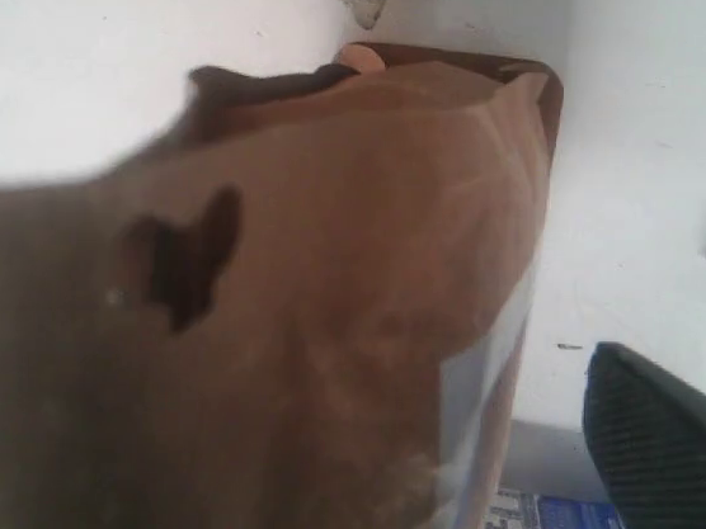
| sensor-to-spot at (x=60, y=71) distance | 8 in |
| measured depth of the spot at (x=697, y=376) | 8 in |
| camera range to the spot at (x=601, y=14) | 6 in |
| camera-to-spot at (x=605, y=468) distance | 5 in |
| depth at the spot at (x=613, y=107) | 7 in |
